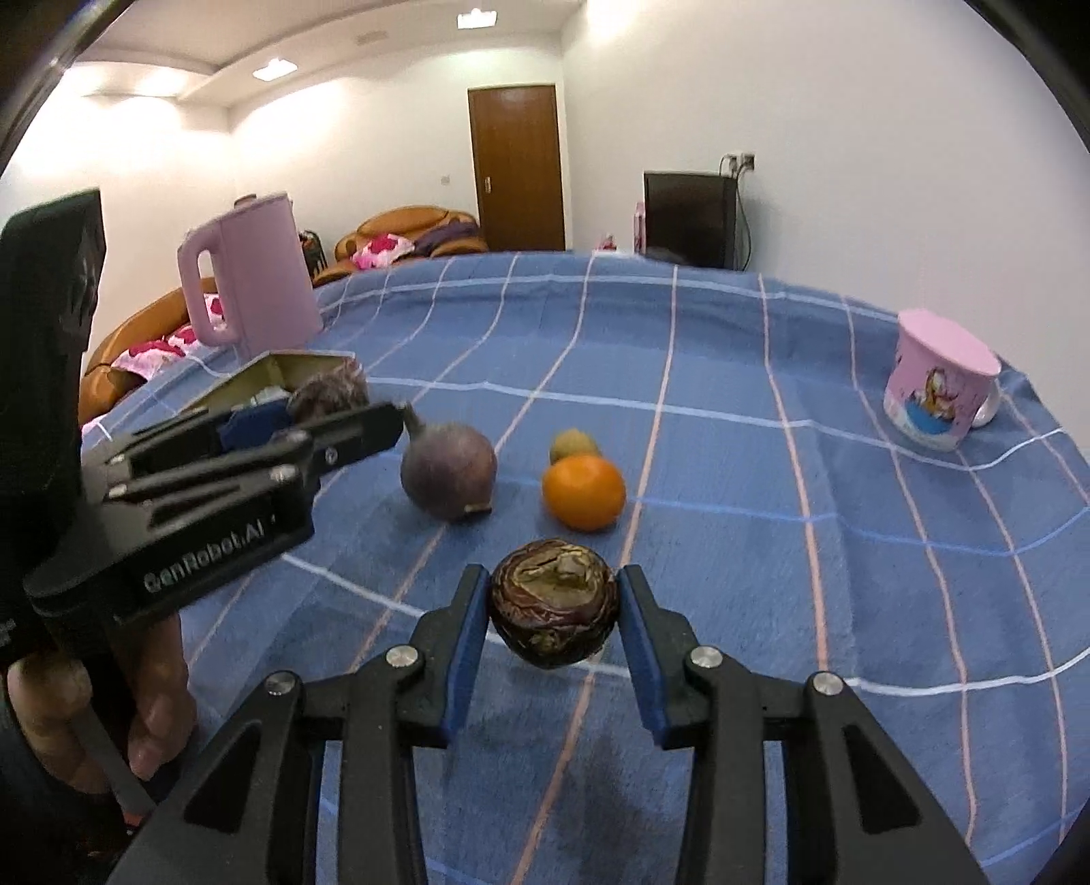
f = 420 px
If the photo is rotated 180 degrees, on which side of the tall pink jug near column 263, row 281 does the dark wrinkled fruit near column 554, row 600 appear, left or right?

left

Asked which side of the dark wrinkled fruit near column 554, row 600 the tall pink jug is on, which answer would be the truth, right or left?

left

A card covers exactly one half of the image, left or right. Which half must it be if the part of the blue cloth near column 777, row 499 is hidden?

right

